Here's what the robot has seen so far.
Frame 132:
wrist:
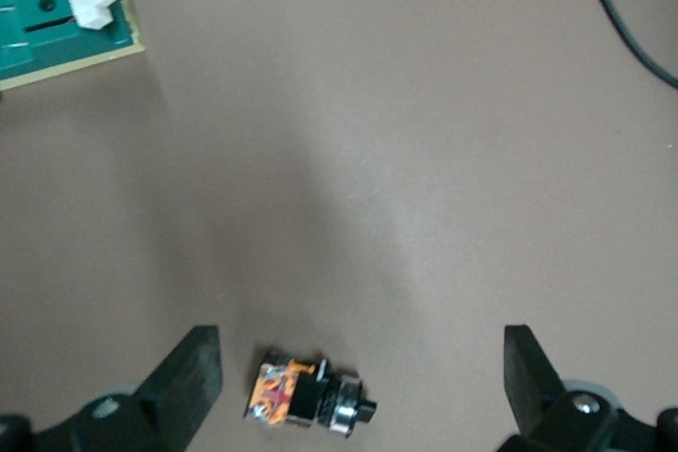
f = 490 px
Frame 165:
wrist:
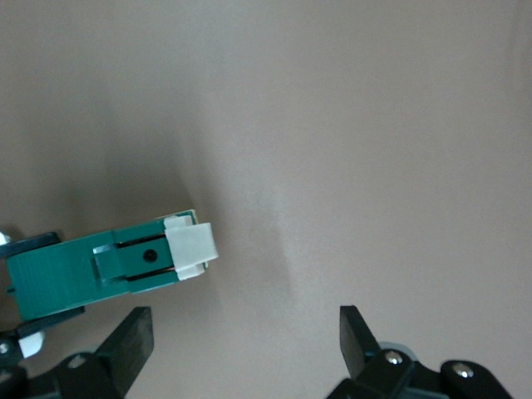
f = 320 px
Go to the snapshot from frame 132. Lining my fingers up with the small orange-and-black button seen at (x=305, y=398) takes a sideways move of 1.7 inches left.
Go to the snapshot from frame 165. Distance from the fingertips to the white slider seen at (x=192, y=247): 2.2 inches.
